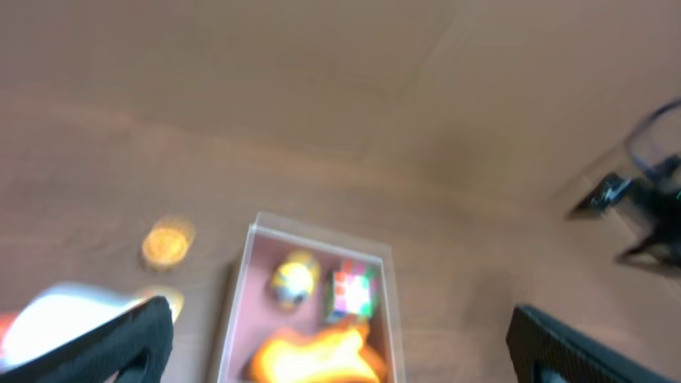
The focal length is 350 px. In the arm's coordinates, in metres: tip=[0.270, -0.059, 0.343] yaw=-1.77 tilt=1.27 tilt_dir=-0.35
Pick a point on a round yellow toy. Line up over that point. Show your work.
Round yellow toy: at (296, 275)
Spot straight below the gripper: below the image
Offset right in the image ≈ 0.080 m
Offset up in the image ≈ 0.199 m
Image right, in the arm's axes = (cos(yaw), sin(yaw)) = (cos(-1.77), sin(-1.77)) = (-0.198, -0.980)
Image up, in the arm's axes = (-sin(yaw), cos(yaw)) = (0.980, -0.198)
Move = offset right × image right + offset up × image up = 0.080 × (-0.198, -0.980) + 0.199 × (0.980, -0.198) = (0.179, -0.118) m
Goal = tip + move = (0.270, -0.059) + (0.179, -0.118) = (0.449, -0.177) m
Distance to move = √(0.179² + (-0.118)²) = 0.214 m
Lined up to begin with (within 0.02 m)? 0.214 ≥ 0.02, so no
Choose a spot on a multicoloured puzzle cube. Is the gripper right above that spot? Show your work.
Multicoloured puzzle cube: at (351, 286)
Spot straight below the gripper: below the image
Offset right in the image ≈ 0.160 m
Offset up in the image ≈ 0.201 m
Image right, in the arm's axes = (cos(yaw), sin(yaw)) = (cos(-1.77), sin(-1.77)) = (-0.198, -0.980)
Image up, in the arm's axes = (-sin(yaw), cos(yaw)) = (0.980, -0.198)
Move = offset right × image right + offset up × image up = 0.160 × (-0.198, -0.980) + 0.201 × (0.980, -0.198) = (0.165, -0.197) m
Goal = tip + move = (0.270, -0.059) + (0.165, -0.197) = (0.435, -0.256) m
Distance to move = √(0.165² + (-0.197)²) = 0.257 m
Lined up (within 0.02 m)? 0.257 ≥ 0.02, so no
